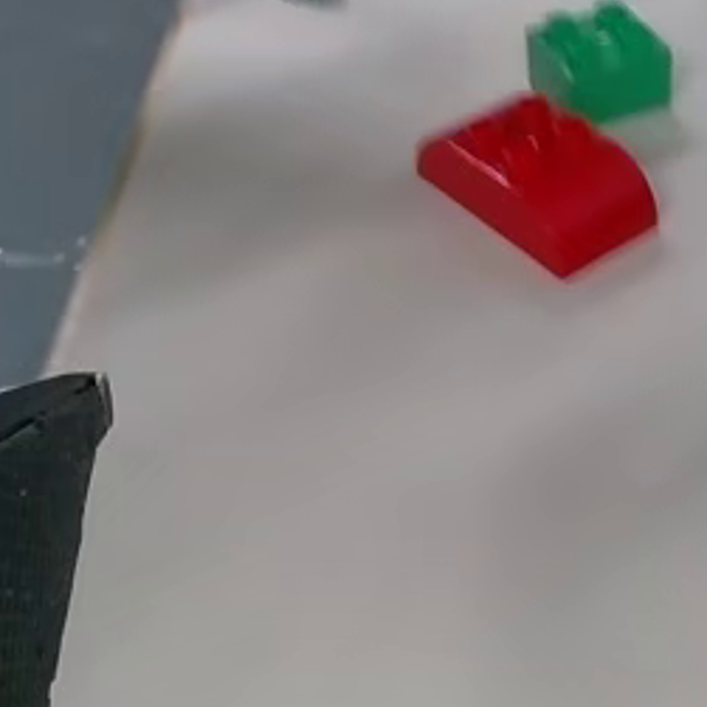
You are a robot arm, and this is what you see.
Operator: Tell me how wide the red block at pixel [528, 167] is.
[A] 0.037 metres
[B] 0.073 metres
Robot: [A]
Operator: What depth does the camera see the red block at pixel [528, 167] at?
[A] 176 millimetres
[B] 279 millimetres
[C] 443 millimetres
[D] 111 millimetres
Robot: [B]
